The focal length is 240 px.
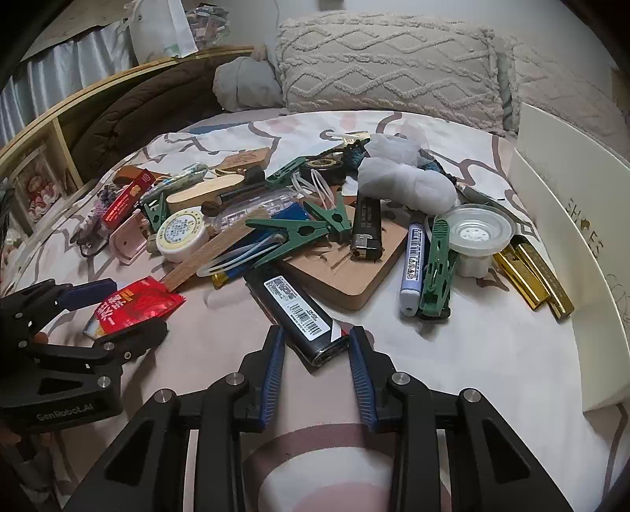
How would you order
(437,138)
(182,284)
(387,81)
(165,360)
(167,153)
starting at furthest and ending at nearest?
(387,81) > (167,153) > (437,138) > (182,284) > (165,360)

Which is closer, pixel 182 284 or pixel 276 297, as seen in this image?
pixel 276 297

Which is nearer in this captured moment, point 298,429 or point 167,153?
point 298,429

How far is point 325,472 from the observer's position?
3.05 inches

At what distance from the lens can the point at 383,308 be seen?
13.5cm

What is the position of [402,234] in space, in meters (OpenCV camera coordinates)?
(0.057, -0.024, 0.156)

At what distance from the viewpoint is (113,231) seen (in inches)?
7.67

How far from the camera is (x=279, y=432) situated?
0.303 feet

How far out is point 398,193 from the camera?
152 mm

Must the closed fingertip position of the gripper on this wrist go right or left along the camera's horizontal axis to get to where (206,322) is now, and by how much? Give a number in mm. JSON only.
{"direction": "left", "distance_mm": 72}

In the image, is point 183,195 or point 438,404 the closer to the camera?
point 438,404

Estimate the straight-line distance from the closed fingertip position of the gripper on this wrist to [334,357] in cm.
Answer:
1.6

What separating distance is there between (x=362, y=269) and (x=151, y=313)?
0.468ft

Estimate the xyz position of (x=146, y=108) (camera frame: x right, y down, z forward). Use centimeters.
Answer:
(-50.3, -47.8, 45.9)

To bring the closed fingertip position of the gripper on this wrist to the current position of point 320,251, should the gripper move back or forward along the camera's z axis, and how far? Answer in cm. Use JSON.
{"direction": "forward", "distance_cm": 2.3}

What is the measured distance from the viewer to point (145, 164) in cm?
39.7

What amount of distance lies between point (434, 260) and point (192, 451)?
6.36 inches

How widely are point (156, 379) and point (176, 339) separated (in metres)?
0.030

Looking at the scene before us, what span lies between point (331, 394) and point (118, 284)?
0.216 metres

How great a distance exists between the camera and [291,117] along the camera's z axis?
0.375 m

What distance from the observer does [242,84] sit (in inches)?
24.66

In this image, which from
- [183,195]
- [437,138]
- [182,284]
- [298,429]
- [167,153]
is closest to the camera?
[298,429]

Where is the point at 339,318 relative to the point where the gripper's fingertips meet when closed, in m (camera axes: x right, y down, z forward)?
(0.011, -0.010, 0.005)

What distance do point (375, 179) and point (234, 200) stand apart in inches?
4.65

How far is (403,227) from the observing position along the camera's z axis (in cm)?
16.3

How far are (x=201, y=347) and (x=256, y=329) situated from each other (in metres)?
0.037

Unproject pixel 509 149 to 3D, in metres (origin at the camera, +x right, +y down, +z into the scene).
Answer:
(0.294, -0.186, 0.249)
